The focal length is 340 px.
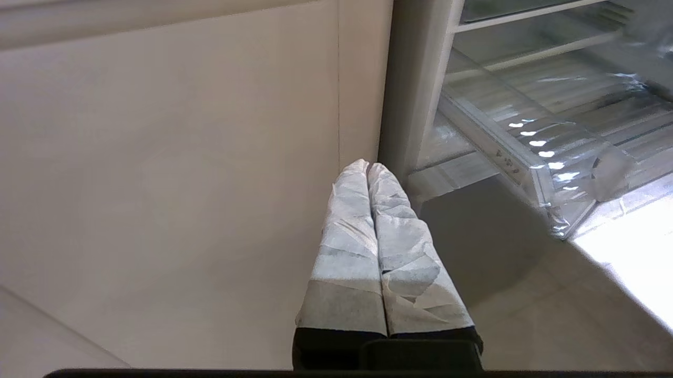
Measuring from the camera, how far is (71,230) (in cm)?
40.0

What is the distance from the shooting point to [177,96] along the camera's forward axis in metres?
0.347

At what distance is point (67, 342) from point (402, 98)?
623 mm

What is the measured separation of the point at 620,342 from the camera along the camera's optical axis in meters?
1.127

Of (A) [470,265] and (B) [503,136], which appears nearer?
(B) [503,136]

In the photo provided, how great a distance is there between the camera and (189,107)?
1.180 ft

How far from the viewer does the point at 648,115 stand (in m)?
0.664

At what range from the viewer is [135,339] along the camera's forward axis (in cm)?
61.3

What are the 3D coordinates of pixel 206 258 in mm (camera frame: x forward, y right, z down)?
(538, -196, 105)

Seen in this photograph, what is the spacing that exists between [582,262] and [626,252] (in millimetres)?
203

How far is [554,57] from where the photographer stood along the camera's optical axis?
681mm

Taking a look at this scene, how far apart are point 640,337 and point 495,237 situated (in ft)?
2.703

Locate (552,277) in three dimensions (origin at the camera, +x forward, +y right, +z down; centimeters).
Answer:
(128.0, 81.1, 32.6)

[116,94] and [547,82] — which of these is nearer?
[116,94]

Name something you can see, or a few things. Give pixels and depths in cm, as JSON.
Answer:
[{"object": "cabinet panel", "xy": [157, 157], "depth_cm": 38.3}]

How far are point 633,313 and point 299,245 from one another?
1280mm

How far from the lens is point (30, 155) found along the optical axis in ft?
1.069

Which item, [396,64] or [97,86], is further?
[396,64]
